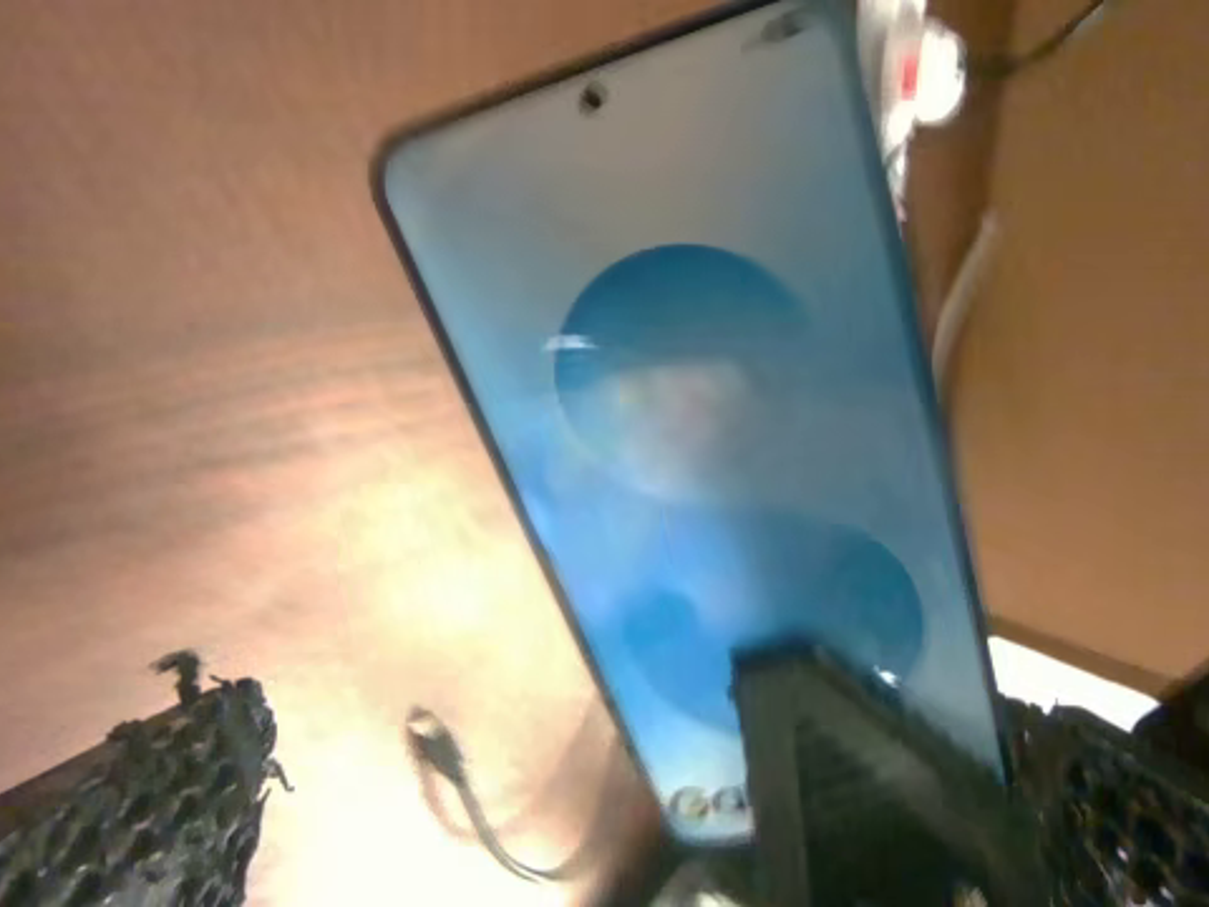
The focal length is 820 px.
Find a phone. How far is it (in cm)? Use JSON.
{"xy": [641, 212], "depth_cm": 11.9}
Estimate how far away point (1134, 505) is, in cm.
81.5
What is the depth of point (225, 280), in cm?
20.8
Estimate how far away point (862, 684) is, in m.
0.145
